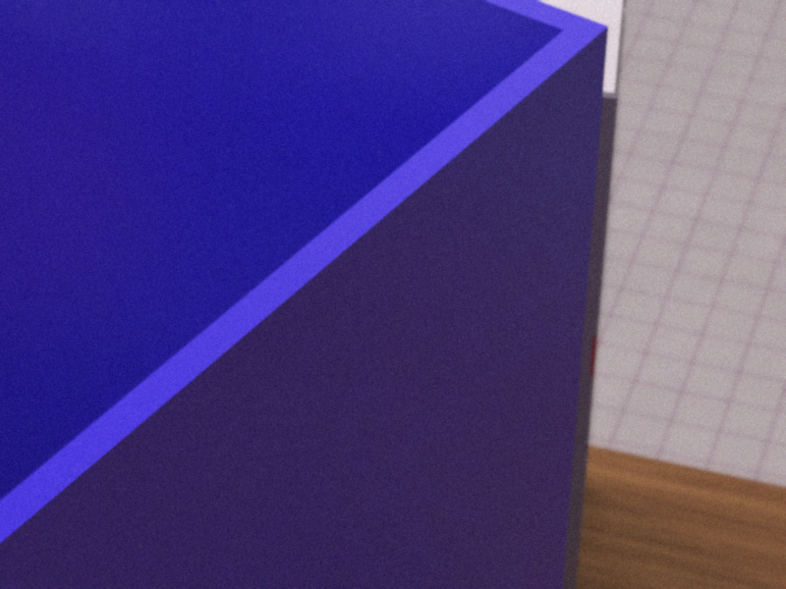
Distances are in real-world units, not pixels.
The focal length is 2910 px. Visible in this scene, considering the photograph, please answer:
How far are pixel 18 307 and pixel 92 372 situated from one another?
0.069 ft

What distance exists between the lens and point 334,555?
18.45 inches

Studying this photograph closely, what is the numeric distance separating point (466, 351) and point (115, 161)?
111 mm

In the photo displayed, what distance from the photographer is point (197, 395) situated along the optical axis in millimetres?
411

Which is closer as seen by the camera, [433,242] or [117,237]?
[433,242]

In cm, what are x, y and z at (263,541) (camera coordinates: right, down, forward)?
(-2.0, 3.8, 44.5)

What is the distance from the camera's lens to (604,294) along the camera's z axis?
7.067 ft

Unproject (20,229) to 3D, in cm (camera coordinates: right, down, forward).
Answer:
(-7.6, -1.3, 59.3)

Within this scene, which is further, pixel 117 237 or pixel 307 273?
pixel 117 237

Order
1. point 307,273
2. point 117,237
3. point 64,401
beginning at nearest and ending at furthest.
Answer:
point 307,273, point 117,237, point 64,401

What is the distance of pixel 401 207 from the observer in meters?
0.44

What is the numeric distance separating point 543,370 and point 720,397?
156.2 centimetres

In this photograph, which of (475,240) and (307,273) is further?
(475,240)

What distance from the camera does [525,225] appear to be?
485mm

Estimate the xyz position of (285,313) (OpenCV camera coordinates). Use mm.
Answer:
(-16, 3, 424)

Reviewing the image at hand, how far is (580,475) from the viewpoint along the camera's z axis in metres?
0.64

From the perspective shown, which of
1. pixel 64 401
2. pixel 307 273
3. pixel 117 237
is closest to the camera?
pixel 307 273

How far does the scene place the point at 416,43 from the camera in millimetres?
503

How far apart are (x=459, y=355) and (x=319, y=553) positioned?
0.139 ft

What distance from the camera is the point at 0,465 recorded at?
64.0 centimetres

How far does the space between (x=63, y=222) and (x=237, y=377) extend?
173 millimetres

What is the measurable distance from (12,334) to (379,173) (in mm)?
121

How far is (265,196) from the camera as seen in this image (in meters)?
0.55
